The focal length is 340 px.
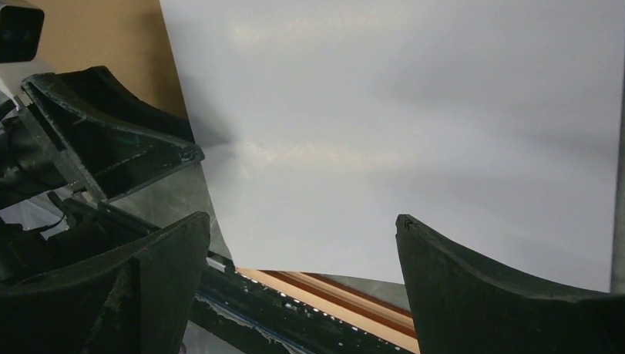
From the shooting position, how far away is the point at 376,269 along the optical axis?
0.280 m

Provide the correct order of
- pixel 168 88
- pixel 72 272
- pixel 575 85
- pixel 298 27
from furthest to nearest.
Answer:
pixel 168 88, pixel 298 27, pixel 575 85, pixel 72 272

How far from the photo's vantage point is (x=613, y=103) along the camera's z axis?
17.2 cm

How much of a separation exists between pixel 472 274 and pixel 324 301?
237 millimetres

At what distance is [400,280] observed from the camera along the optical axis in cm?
27.2

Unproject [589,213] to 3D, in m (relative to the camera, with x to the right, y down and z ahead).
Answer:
(0.162, 0.021, 0.192)

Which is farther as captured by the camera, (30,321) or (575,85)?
(575,85)

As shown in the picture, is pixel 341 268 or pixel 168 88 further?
pixel 168 88

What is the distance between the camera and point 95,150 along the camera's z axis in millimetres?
244

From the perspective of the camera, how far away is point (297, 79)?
10.27 inches

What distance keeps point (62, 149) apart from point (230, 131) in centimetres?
12.9

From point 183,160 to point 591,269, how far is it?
0.288 meters

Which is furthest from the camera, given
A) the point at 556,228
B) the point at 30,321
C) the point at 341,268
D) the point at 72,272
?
the point at 341,268

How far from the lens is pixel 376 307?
286 mm

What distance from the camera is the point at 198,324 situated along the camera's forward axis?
44.5cm

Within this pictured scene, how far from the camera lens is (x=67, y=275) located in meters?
0.077

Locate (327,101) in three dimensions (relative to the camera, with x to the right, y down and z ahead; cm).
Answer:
(1.2, -5.7, 25.4)

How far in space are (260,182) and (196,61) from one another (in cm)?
12.5

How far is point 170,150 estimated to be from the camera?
0.261m

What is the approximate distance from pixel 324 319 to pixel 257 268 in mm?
85

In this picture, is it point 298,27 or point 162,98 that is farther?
point 162,98

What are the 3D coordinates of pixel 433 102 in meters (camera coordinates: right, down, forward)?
(0.079, -0.048, 0.216)

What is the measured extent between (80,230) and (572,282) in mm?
543
